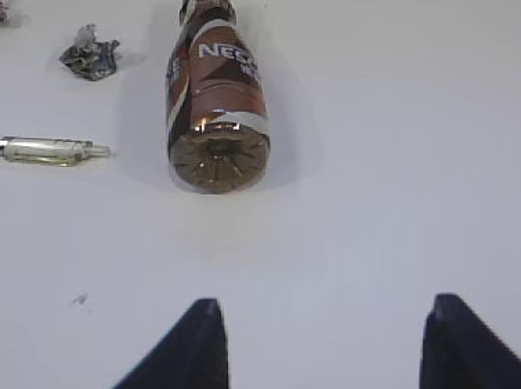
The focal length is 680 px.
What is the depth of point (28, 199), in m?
0.395
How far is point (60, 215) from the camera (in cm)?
38.9
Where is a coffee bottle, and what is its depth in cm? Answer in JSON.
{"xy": [217, 117], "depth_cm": 36.4}
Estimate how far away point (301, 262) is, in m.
0.378
